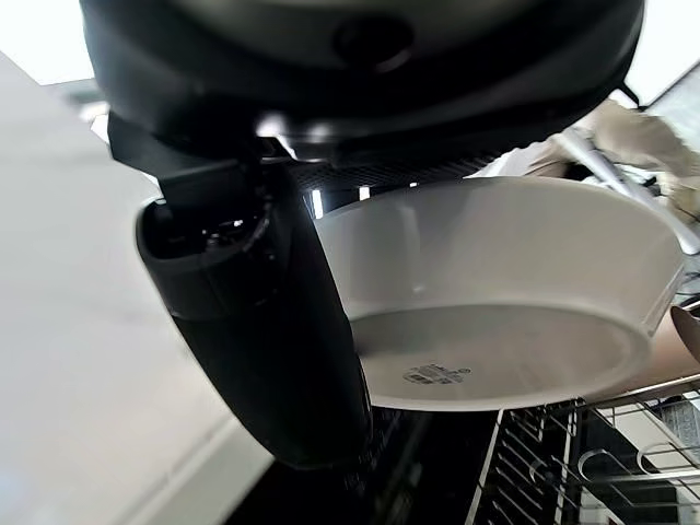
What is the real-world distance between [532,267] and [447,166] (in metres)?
0.041

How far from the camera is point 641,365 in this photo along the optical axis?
11.7 centimetres

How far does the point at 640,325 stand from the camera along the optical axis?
0.099 meters

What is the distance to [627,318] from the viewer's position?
9.8 cm

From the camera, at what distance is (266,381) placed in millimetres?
70

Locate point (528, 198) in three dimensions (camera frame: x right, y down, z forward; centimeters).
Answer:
(5.0, -2.1, 9.1)

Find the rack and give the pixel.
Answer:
[570,470]

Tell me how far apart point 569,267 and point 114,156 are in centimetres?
11.0

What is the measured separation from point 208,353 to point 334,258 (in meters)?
0.047

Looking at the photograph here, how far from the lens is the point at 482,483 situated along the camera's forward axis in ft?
1.149

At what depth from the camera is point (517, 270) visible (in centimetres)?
9.0

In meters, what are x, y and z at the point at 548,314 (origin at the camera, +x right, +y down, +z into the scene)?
(0.059, 0.012, 0.097)

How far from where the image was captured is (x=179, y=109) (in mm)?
47

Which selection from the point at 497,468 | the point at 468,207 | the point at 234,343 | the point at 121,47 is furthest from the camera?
the point at 497,468

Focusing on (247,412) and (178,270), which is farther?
(247,412)

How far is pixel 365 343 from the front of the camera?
111 millimetres

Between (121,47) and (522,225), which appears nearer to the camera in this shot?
(121,47)
